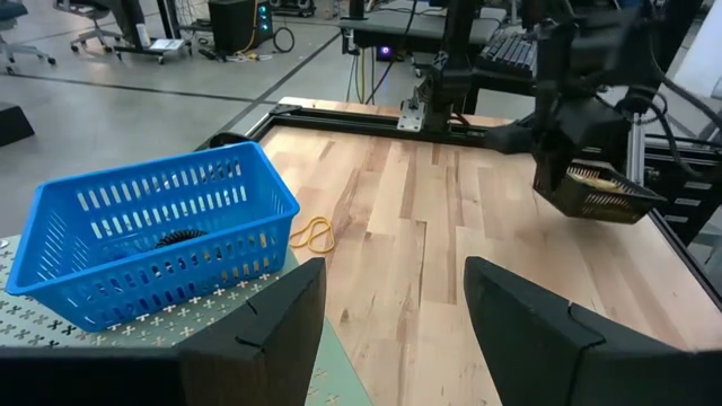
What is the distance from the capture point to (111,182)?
269mm

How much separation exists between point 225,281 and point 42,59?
531.9 cm

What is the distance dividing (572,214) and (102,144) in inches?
117.82

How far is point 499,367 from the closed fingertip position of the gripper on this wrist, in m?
0.04

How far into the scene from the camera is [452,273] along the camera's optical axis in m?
0.48

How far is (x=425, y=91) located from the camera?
734 millimetres

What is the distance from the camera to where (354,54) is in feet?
4.13

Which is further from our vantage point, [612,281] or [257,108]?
[257,108]

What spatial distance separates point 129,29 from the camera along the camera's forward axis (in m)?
3.92

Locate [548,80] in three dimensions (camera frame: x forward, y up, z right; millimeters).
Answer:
(456, 158, 232)

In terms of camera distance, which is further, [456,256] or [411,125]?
[411,125]

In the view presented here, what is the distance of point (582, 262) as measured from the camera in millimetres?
506

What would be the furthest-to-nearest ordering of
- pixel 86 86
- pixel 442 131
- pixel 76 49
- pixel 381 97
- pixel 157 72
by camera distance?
pixel 76 49, pixel 157 72, pixel 86 86, pixel 381 97, pixel 442 131

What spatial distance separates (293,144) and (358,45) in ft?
1.94

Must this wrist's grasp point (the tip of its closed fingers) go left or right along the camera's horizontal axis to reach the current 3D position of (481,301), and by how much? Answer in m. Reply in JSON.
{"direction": "right", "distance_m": 0.020}

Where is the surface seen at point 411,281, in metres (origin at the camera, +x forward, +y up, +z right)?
(0.468, -0.096, 0.060)

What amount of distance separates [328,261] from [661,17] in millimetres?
464

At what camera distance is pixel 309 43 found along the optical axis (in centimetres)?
491.0

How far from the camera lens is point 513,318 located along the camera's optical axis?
7.9 centimetres

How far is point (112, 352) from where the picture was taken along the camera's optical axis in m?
0.04

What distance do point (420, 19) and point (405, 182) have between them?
80.5cm

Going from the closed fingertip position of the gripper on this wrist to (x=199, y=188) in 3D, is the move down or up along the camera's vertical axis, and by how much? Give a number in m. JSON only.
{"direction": "up", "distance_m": 0.034}

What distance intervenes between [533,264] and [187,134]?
9.177 ft

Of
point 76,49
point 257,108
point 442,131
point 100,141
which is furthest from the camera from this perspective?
point 76,49

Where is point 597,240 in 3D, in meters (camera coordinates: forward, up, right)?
(0.543, -0.051, 0.349)

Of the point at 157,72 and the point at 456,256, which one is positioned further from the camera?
the point at 157,72

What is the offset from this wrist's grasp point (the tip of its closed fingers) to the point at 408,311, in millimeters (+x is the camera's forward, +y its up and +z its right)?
(319, -104, 42)
